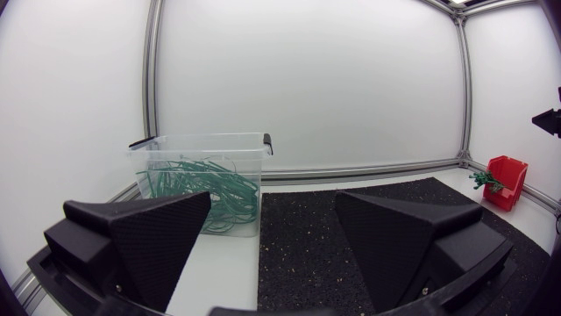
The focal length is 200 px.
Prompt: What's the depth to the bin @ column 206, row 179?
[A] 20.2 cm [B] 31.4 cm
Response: B

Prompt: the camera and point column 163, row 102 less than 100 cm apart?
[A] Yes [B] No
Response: A

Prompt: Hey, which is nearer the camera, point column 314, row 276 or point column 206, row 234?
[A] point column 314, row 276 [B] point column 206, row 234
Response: A

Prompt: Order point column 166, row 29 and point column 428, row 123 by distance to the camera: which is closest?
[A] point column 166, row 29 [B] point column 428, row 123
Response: A

